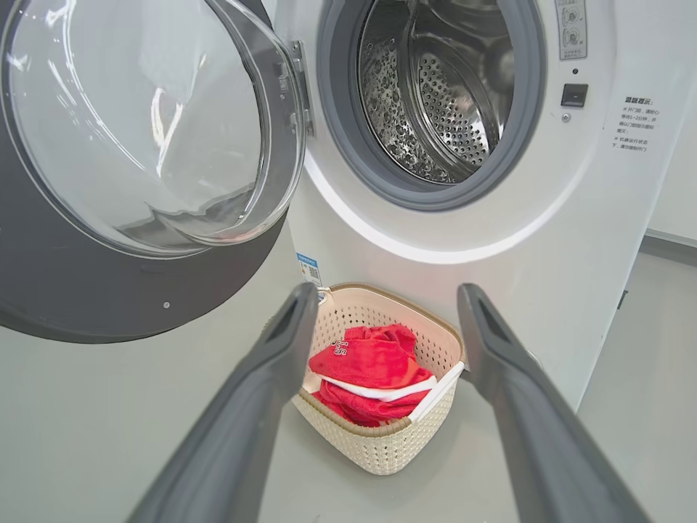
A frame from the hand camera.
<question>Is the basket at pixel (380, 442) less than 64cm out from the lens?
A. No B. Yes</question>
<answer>B. Yes</answer>
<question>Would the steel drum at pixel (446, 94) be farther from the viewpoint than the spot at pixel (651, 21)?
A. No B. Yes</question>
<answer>B. Yes</answer>
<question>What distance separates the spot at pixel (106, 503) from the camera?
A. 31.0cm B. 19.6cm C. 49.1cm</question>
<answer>C. 49.1cm</answer>
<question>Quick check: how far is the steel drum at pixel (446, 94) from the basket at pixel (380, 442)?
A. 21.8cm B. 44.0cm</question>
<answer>B. 44.0cm</answer>
